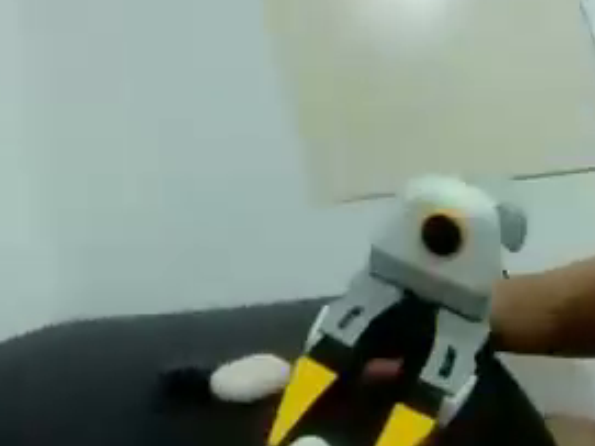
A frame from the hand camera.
Does pixel (58,152) appear closer to the camera than pixel (220,317) in this picture?
a. No
b. Yes
a

Judge whether pixel (156,190) lies more than 170 cm away from the camera.
a. No
b. Yes
a

What distance is pixel (365,95) from the camera at?
a. 40.6 cm
b. 75.0 cm
b

Range to pixel (218,277)?
a. 156.0 cm
b. 79.3 cm
c. 111.2 cm
d. 218.9 cm
b

Estimate the distance from the camera to pixel (154,247).
a. 80.6 cm
b. 18.8 cm
c. 30.5 cm
d. 49.6 cm
a

